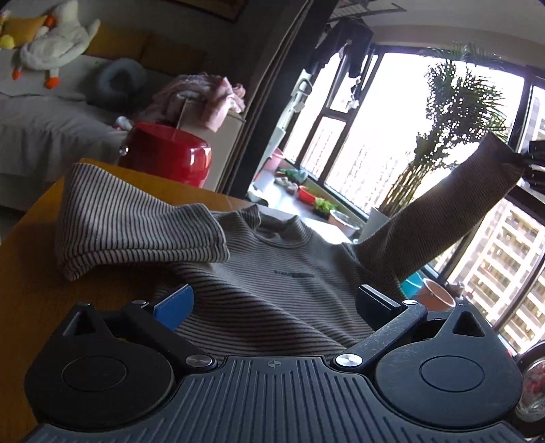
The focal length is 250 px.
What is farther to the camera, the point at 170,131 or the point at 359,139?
the point at 359,139

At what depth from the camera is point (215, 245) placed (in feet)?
0.729

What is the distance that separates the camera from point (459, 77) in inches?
55.70

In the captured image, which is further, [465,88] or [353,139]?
[353,139]

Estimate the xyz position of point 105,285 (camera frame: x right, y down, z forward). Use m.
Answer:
(-0.132, 0.047, 0.164)

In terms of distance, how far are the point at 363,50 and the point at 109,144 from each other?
2.813m

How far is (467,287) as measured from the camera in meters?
1.538

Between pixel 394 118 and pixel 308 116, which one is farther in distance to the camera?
pixel 308 116

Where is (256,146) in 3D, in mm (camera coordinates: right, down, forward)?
(-100, -480, 1499)

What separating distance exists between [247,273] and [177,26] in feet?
5.533

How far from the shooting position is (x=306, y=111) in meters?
3.821

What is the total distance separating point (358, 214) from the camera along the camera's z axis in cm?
258.6

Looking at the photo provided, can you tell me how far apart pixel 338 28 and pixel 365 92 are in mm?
901

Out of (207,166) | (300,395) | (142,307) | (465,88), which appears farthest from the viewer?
(465,88)

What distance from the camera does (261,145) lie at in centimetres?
152.5

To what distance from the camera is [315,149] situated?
352.7 cm

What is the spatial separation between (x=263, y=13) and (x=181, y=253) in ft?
5.091

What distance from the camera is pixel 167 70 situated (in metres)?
1.246

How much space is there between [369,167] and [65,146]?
2.740 meters

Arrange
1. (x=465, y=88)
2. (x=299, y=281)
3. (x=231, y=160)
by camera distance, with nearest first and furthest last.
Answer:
(x=299, y=281)
(x=231, y=160)
(x=465, y=88)

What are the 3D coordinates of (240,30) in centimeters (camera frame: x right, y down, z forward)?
(-21.5, -130.5, 133.4)

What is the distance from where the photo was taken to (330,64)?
333.7 centimetres

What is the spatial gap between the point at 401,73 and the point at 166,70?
2.545 meters
